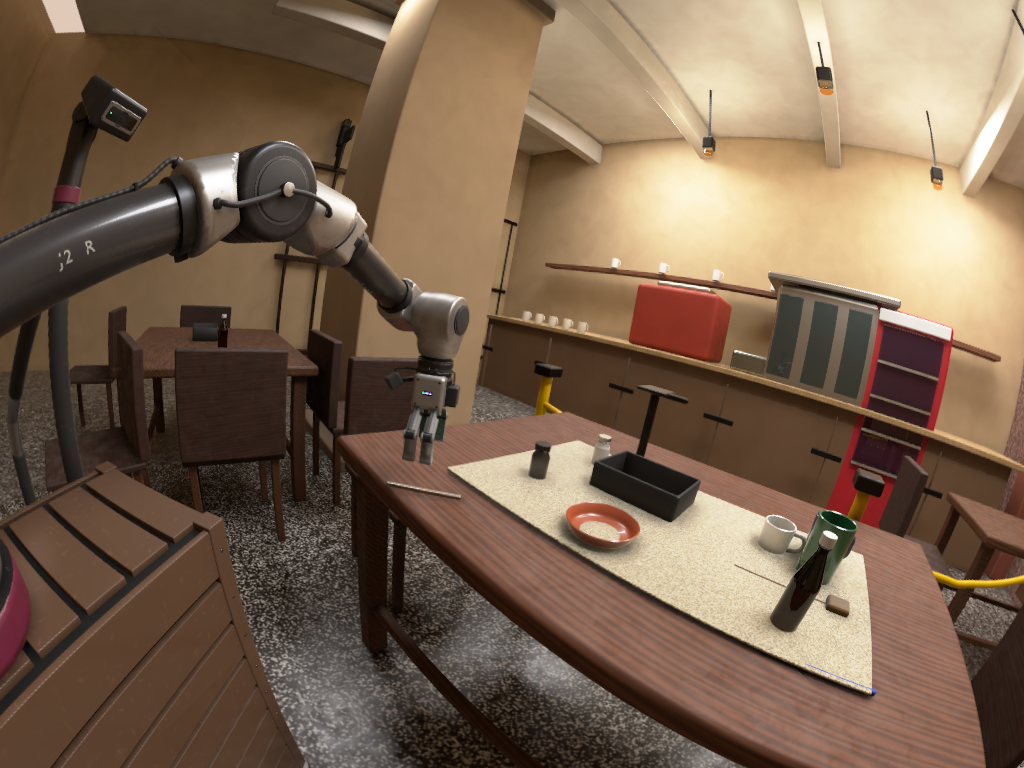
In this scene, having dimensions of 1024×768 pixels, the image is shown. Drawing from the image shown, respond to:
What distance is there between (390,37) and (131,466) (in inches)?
134.38

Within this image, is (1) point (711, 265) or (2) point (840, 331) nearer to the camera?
(2) point (840, 331)

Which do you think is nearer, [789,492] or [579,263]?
[789,492]

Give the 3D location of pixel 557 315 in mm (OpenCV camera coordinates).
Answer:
(699, -1052, 5894)

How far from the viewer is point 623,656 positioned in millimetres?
382

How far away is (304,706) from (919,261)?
18.449 ft

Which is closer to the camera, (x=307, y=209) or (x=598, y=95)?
(x=307, y=209)

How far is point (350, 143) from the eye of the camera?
411.7 cm

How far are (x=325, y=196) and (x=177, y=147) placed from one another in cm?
484.4

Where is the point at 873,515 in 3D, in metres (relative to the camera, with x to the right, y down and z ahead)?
(2.982, 1.085, 2.094)

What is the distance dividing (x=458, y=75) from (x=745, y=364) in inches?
128.04

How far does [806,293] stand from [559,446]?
2899mm

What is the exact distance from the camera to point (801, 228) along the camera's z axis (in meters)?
3.33

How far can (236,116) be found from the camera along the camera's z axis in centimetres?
297.7

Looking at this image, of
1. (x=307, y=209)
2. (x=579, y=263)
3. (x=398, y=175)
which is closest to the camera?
(x=307, y=209)

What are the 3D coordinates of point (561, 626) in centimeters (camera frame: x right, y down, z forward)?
(6.4, 31.1, 43.1)

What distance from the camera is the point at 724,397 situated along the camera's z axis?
294.7cm

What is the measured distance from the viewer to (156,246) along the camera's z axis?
21.5cm

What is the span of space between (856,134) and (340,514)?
5838 millimetres

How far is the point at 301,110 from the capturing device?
3.50 metres

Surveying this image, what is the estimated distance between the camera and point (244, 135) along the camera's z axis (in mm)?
3146

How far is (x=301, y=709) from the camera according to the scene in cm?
71.5

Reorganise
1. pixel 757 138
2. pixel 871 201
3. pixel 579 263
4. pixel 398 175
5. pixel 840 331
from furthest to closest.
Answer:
1. pixel 579 263
2. pixel 757 138
3. pixel 871 201
4. pixel 840 331
5. pixel 398 175
